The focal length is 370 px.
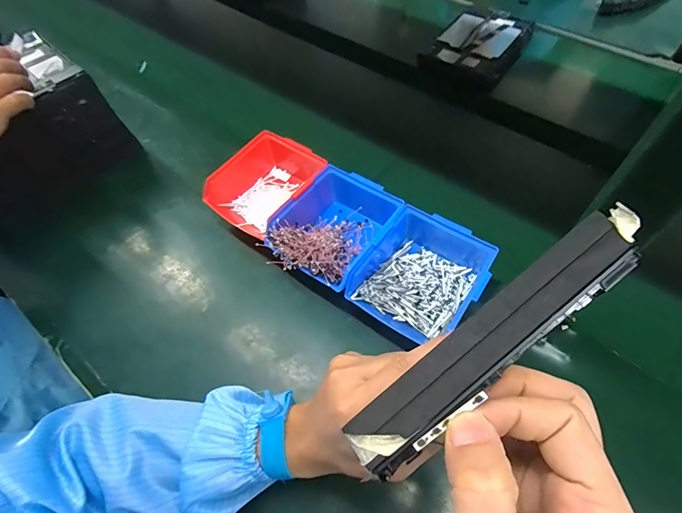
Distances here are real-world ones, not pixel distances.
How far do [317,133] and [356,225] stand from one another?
0.21 meters

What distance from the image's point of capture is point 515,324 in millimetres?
155

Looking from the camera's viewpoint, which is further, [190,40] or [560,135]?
[190,40]

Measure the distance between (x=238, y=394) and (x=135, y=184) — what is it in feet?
1.43

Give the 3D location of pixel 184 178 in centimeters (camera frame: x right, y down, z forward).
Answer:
(-24.4, -12.1, 59.6)

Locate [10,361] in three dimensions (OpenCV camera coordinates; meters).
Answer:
(-0.546, 0.176, 0.635)

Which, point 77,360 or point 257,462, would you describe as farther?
point 77,360

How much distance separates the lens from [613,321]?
18.23 inches

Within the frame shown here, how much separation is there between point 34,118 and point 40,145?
3.7cm

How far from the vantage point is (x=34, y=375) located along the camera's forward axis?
63.6 cm

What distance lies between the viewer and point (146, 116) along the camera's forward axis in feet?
2.22

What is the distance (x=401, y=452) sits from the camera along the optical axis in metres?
0.15

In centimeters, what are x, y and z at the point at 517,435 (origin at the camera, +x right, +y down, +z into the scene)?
(7.5, 7.5, 15.0)

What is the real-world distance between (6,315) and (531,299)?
85.1cm

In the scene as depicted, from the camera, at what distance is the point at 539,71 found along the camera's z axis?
142.7cm

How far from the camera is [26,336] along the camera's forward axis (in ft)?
2.20

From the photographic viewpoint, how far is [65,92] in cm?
51.6

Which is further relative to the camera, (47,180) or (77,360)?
(47,180)

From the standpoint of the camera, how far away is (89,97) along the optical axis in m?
0.54

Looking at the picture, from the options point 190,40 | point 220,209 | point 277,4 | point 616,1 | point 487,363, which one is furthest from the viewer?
point 190,40

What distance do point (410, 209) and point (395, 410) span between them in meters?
0.32

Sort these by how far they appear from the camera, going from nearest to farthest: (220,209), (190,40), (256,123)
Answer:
(220,209), (256,123), (190,40)

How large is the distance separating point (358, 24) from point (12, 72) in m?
1.14
